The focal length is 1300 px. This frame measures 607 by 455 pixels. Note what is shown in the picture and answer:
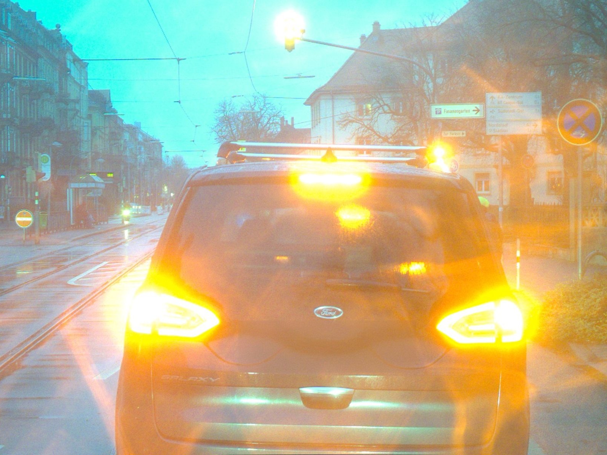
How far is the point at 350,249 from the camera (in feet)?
17.0

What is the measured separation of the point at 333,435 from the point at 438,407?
428mm

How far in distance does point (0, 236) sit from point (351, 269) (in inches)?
1691

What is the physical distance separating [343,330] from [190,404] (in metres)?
0.68

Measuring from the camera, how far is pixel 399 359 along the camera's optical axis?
512 centimetres

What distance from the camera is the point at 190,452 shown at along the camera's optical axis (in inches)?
205

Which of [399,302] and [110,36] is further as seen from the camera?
[110,36]

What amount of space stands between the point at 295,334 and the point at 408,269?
0.52m

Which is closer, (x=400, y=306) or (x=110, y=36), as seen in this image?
(x=400, y=306)

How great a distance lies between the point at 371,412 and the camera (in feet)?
16.8

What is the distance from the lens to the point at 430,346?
5.14m

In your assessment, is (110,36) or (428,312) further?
(110,36)

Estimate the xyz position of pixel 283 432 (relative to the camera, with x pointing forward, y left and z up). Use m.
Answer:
(5.13, 0.08, -0.80)

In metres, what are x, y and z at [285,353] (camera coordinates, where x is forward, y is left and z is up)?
(5.17, 0.07, -0.50)

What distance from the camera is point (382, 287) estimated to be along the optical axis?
521 cm

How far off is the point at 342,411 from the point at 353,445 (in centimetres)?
14

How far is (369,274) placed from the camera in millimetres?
5286

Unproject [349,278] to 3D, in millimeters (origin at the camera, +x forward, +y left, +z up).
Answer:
(5238, -186, -202)

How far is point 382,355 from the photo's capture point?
5.16m

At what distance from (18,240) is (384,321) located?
42.9m

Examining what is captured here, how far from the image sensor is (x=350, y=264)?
5.20 m
